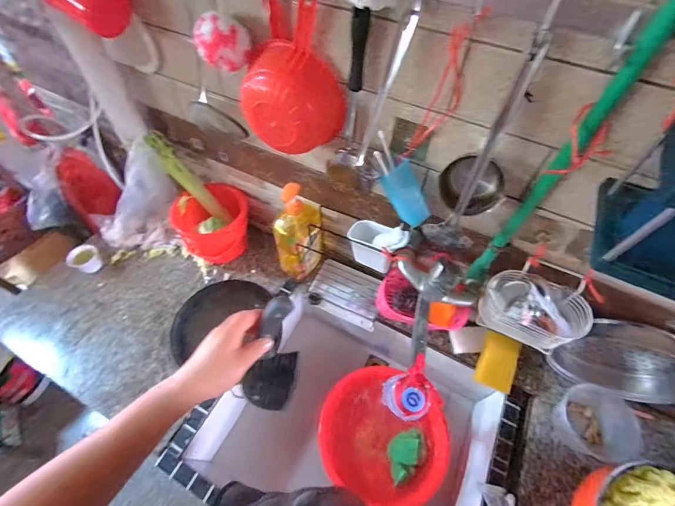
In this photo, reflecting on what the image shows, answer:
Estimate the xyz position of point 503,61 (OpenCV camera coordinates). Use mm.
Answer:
(209, -241, 417)

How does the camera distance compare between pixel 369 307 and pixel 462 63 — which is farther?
pixel 369 307

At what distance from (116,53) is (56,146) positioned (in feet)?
1.590

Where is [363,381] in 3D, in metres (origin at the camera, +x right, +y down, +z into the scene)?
(0.070, 0.340, 0.876)

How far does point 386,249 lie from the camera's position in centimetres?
64.0

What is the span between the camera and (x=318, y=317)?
3.439 feet

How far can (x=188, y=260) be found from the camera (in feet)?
3.172

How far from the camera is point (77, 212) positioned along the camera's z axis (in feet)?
3.615

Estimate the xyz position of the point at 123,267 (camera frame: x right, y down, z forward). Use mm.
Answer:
(-612, 41, 944)

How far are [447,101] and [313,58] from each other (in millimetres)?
214

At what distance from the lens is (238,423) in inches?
35.38

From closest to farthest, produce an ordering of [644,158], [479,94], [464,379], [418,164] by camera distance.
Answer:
[644,158] < [479,94] < [418,164] < [464,379]

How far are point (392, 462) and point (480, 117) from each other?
797 mm

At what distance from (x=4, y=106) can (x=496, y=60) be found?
1675 mm

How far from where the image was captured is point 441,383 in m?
0.943

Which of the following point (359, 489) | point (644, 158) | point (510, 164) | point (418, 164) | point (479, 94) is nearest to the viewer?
point (644, 158)

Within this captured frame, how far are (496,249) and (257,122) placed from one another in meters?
0.480

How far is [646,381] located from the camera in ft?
2.158

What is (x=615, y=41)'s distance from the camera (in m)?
0.347

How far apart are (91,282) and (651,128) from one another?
1195 millimetres

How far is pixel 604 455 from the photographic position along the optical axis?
71.4cm

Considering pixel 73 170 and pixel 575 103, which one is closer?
pixel 575 103

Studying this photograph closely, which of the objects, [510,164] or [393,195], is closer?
[510,164]
